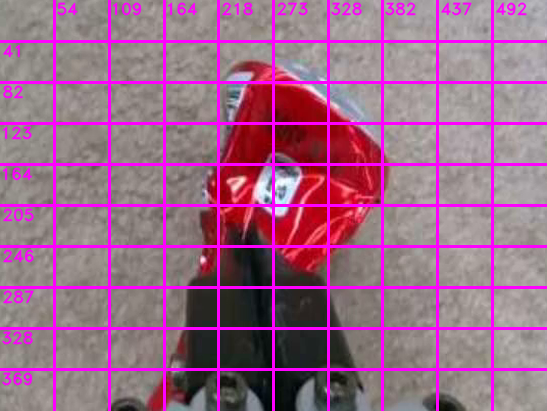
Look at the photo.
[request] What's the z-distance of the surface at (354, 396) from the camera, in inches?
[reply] 3.7 inches
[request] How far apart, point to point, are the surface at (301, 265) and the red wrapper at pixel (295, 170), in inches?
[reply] 0.8 inches
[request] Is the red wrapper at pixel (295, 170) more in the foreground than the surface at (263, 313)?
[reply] no
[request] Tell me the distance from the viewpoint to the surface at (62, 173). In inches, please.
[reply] 6.5 inches
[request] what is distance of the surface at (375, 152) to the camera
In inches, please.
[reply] 5.9 inches
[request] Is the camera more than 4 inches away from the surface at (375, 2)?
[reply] yes
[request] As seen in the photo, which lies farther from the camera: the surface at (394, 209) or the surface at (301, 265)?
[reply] the surface at (394, 209)
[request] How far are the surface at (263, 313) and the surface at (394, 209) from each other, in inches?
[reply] 3.8 inches
